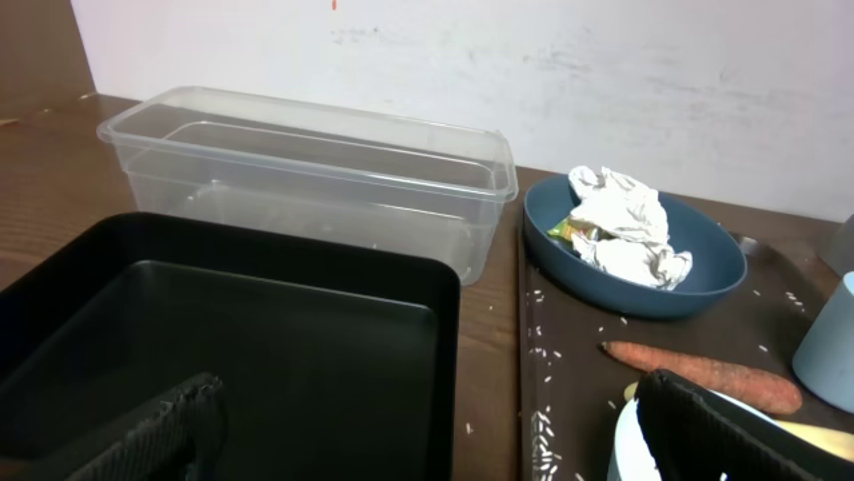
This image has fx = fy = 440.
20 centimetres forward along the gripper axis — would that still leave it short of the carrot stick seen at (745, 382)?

no

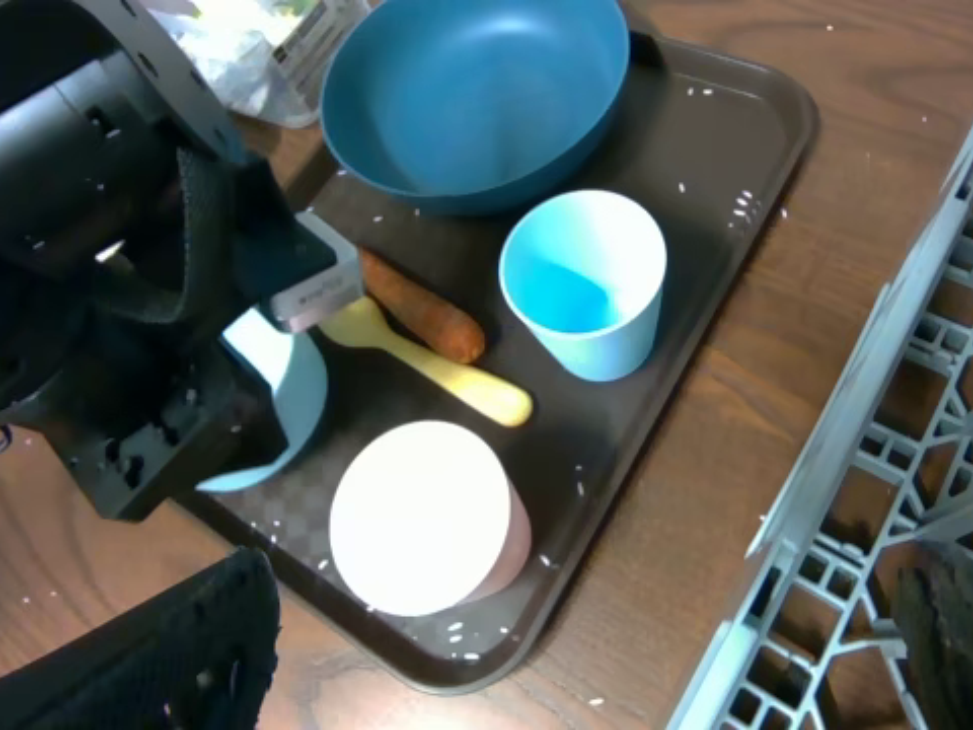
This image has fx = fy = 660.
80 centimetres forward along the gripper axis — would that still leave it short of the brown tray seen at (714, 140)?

no

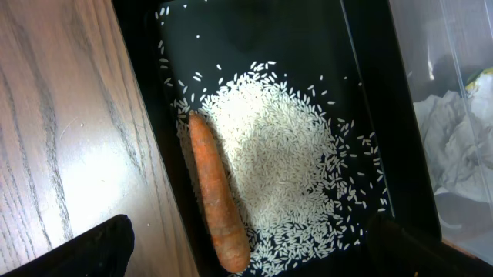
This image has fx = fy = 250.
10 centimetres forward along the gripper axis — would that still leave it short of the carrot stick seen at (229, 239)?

no

